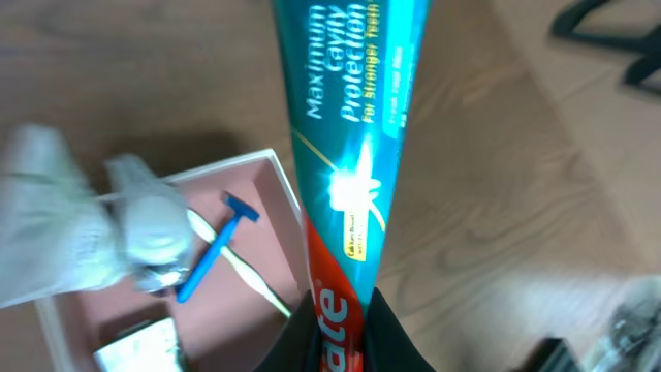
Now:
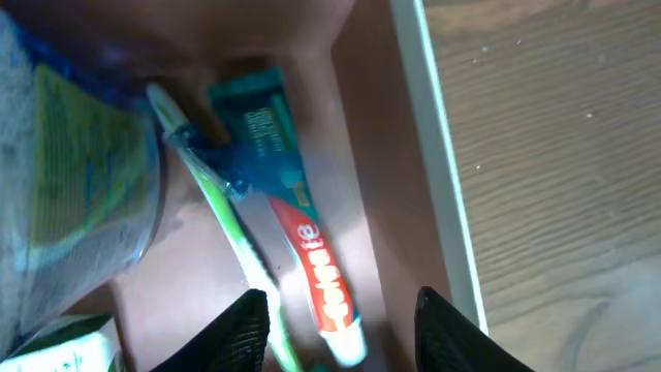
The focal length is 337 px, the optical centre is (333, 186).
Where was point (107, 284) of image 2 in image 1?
[162, 304]
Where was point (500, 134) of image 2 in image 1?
hidden
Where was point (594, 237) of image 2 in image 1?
[392, 241]
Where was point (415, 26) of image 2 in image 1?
[280, 175]
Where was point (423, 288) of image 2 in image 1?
on the gripper
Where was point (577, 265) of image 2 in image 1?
[388, 256]
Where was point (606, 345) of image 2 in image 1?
[414, 293]
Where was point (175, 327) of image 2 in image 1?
[198, 320]
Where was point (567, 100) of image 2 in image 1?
hidden
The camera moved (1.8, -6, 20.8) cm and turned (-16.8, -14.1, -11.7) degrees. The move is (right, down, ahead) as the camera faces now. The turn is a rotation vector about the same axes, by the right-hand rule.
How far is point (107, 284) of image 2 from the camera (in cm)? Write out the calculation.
In image 1: (162, 304)
Lens distortion: small
Corrected for the turn = (162, 304) rotated by (16.8, 14.1, 11.7) degrees = (253, 171)
Parallax in x = 253 - 107 = 146 px
Pixels from centre = 253 - 333 = -80 px
Depth = (focal length · move right - pixels from centre · move ahead) / parallax = (337 · 1.8 - (-80) · 20.8) / 146 = (606.6 - (-1664)) / 146 = 2270.6 / 146 = 15.6 cm
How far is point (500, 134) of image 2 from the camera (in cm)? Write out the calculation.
In image 1: hidden, so can't triangulate
Depth ≈ 19.2 cm
